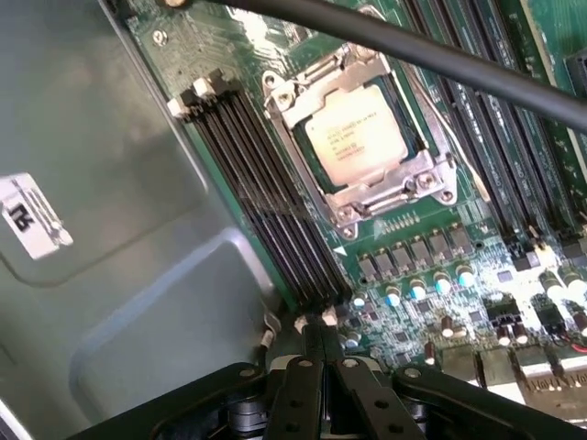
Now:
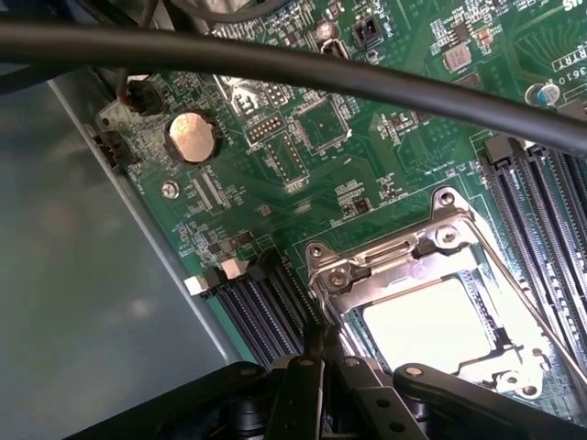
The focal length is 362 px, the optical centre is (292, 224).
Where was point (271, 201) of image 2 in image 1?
[235, 38]
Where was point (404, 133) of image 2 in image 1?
out of view
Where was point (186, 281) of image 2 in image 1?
[168, 104]
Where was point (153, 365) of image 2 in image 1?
[139, 156]
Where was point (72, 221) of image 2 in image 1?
[81, 41]
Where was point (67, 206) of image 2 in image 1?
[77, 31]
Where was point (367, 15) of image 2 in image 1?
out of view
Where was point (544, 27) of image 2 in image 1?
out of view
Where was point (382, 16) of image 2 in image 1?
out of view
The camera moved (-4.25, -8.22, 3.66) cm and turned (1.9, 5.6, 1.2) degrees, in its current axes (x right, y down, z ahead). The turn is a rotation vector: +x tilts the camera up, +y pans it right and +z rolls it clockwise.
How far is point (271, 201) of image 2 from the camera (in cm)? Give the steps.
Same point in image 1: (235, 38)
Lens distortion: small
With the camera's turn undone = (235, 38) rotated by (-1.9, -5.6, -1.2) degrees = (195, 51)
Shift in y = 51 - 201 = -150 px
Pixels from centre = 51 - 224 = -173 px
Depth = (focal length * move down - pixels from centre * move ahead) / shift = (362 * (-8.22) - (-173) * 3.66) / (-150) = (-2975.64 - (-633.18)) / (-150) = -2342.46 / (-150) = 15.6 cm
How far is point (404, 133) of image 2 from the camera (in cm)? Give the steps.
Same point in image 1: out of view, so can't triangulate
Depth by eye ~ 13.2 cm
